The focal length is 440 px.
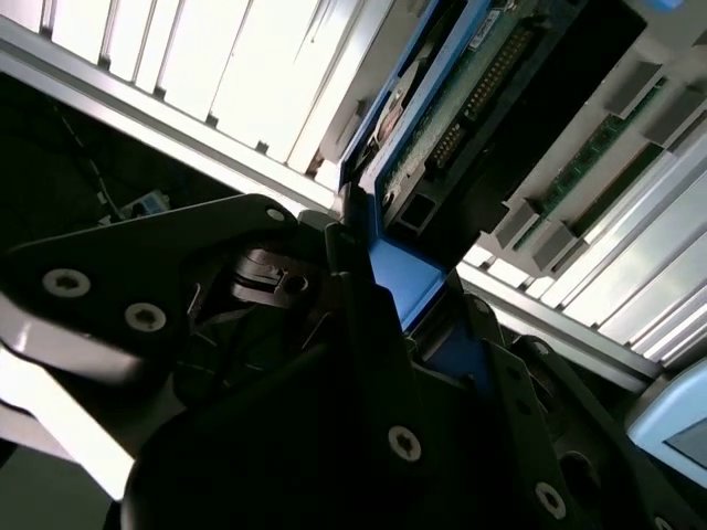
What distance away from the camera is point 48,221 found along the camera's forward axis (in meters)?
1.301

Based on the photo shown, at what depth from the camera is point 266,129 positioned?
0.314 m

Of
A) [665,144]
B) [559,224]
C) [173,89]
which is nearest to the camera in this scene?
[665,144]

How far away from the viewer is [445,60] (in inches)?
5.54

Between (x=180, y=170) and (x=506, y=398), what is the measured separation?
1.266 metres

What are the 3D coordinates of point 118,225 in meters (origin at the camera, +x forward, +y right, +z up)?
(0.083, -0.045, 0.007)

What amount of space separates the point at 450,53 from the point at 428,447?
0.121m

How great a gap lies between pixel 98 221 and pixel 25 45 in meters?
1.137

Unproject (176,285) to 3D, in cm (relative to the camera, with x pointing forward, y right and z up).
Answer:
(7.7, -3.1, -0.4)

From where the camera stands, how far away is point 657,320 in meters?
0.377

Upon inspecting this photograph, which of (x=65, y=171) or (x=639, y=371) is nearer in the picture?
(x=639, y=371)

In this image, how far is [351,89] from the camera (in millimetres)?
295

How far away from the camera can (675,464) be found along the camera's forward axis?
41.6cm

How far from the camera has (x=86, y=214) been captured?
128.7 centimetres

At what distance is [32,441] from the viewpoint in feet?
0.251

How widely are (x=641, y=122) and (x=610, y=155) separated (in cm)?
2.6

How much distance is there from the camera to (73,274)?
2.73 inches

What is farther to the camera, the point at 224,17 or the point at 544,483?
the point at 224,17

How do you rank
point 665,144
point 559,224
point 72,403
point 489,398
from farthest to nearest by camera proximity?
point 559,224, point 665,144, point 489,398, point 72,403

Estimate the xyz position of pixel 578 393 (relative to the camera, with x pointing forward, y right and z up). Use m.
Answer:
(0.108, 0.056, -0.033)

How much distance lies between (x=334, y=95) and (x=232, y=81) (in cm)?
7.1
